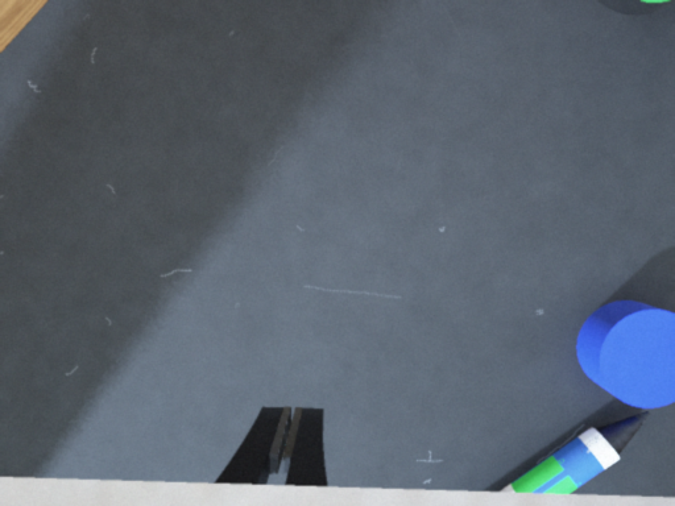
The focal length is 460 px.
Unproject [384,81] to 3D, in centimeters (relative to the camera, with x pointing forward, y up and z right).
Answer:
(23.9, 9.0, 2.4)

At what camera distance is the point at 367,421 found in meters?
0.257

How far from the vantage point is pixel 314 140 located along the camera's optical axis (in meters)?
0.243

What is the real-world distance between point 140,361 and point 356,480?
0.139 metres

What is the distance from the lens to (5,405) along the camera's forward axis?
10.31 inches

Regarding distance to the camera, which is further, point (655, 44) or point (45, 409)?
point (45, 409)

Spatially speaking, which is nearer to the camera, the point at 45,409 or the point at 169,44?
the point at 169,44

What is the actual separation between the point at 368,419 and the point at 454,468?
0.056 m

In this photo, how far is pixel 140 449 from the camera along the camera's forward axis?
0.262 m

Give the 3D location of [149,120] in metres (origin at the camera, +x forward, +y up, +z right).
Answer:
(0.244, 0.071, -0.100)

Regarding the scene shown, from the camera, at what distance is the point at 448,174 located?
0.243 meters

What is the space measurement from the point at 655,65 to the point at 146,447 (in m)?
0.343

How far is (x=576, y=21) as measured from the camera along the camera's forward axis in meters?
0.234

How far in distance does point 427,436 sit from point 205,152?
0.652 ft

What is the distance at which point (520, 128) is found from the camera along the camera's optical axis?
239mm

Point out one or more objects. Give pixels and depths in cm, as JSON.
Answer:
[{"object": "cap", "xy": [630, 352], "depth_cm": 22.6}, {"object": "marker", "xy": [579, 459], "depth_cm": 23.9}]

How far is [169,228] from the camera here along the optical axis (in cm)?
25.0
